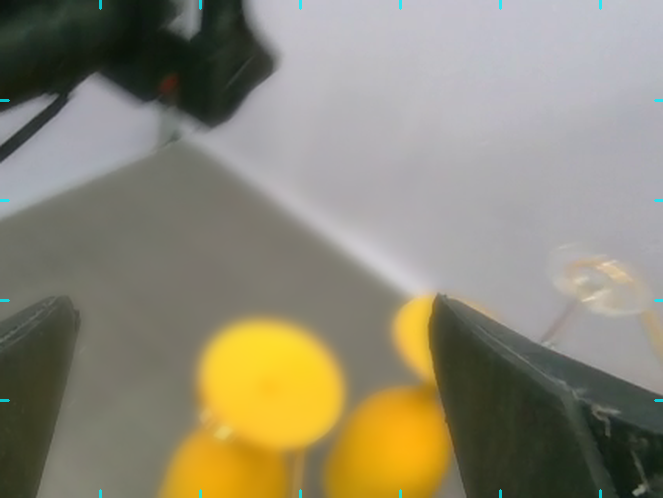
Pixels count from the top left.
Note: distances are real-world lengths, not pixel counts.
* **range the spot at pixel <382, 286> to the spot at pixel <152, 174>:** 382 mm
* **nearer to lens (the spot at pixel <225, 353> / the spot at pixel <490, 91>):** the spot at pixel <225, 353>
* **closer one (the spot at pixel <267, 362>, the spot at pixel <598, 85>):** the spot at pixel <267, 362>
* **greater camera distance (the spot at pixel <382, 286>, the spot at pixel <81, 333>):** the spot at pixel <382, 286>
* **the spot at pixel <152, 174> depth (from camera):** 905 mm
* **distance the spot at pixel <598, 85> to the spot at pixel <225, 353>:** 454 mm
